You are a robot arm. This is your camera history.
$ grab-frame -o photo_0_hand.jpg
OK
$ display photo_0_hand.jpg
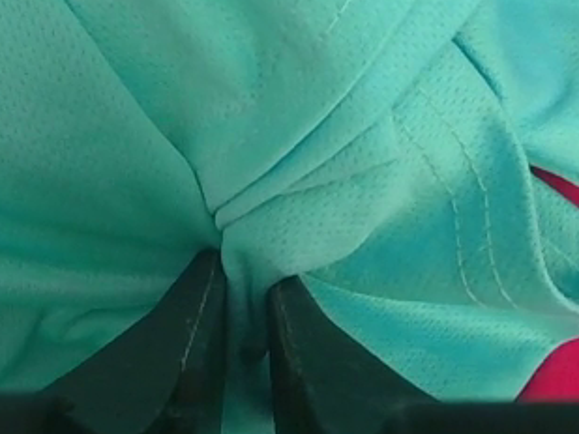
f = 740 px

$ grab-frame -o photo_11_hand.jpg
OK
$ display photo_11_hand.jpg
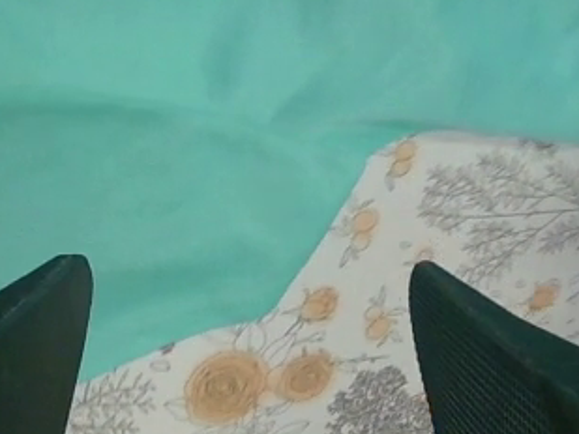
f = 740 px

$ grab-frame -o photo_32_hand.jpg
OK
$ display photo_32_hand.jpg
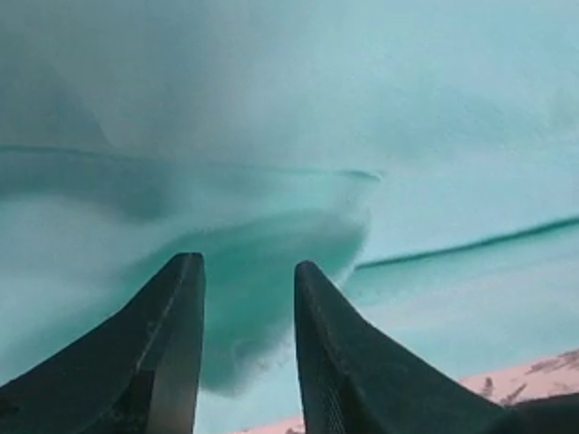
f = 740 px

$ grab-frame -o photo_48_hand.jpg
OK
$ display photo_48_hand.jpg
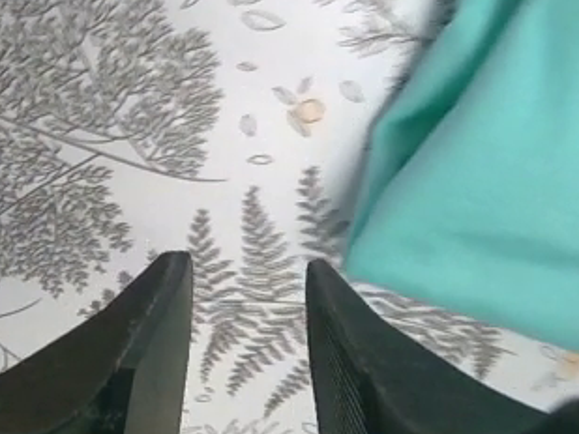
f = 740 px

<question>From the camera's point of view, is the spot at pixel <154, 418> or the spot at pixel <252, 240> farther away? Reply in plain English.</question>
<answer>In this photo, of the spot at pixel <252, 240> and the spot at pixel <154, 418>, the more distant one is the spot at pixel <252, 240>.</answer>
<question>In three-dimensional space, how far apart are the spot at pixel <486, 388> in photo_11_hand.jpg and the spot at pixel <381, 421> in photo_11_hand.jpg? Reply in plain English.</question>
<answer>The spot at pixel <486, 388> in photo_11_hand.jpg and the spot at pixel <381, 421> in photo_11_hand.jpg sit about 304 mm from each other.</answer>
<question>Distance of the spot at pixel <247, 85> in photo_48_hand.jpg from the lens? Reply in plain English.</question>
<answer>The spot at pixel <247, 85> in photo_48_hand.jpg sits 218 mm from the camera.</answer>
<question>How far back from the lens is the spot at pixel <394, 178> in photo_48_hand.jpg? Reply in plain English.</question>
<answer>The range from the camera to the spot at pixel <394, 178> in photo_48_hand.jpg is 219 mm.</answer>
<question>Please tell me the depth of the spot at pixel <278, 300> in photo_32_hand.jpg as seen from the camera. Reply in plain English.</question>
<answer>The camera sees the spot at pixel <278, 300> in photo_32_hand.jpg at a depth of 198 mm.</answer>
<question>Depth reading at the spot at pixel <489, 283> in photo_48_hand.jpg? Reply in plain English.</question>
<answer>The camera is separated from the spot at pixel <489, 283> in photo_48_hand.jpg by 239 mm.</answer>
